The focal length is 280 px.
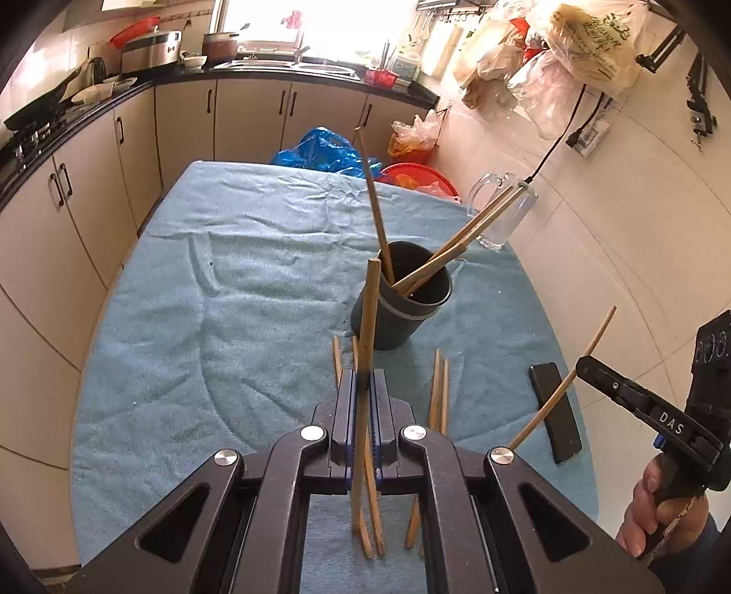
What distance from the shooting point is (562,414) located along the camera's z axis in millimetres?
329

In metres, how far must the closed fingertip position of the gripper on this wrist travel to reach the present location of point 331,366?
0.168

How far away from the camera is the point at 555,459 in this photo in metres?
0.285

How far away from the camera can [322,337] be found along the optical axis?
0.310 metres

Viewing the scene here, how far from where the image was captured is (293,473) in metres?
0.061

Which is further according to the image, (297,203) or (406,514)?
(297,203)

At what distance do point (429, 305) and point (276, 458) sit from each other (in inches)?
8.18

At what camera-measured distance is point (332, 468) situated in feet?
0.227

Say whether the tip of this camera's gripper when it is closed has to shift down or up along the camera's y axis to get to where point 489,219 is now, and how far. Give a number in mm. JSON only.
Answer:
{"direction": "up", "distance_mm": 121}

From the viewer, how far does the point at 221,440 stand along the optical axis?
0.212 m

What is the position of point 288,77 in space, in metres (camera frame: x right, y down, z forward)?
(-0.344, -1.038, 0.940)

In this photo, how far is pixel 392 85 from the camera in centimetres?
110.2

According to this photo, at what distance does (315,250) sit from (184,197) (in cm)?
25.3

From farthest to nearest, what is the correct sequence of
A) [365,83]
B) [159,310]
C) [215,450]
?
1. [365,83]
2. [159,310]
3. [215,450]

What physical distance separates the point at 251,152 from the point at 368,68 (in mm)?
814

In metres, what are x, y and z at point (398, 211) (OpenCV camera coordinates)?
(0.066, -0.175, 0.507)

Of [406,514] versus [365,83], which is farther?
[365,83]

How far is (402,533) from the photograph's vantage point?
0.661 ft

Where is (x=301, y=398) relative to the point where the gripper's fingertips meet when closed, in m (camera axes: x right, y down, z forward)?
(-0.061, 0.057, 0.132)

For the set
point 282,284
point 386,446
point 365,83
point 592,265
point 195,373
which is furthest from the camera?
point 365,83

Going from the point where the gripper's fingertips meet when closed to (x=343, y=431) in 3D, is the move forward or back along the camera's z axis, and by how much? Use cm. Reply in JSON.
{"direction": "back", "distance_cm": 5.0}

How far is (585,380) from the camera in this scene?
16.1 cm

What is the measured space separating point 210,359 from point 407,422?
0.239 metres

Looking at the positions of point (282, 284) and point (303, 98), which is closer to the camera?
point (282, 284)

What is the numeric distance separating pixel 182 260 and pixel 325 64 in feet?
5.224

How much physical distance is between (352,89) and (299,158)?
633 millimetres

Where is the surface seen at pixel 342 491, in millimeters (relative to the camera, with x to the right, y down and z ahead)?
(-6, 53, 67)
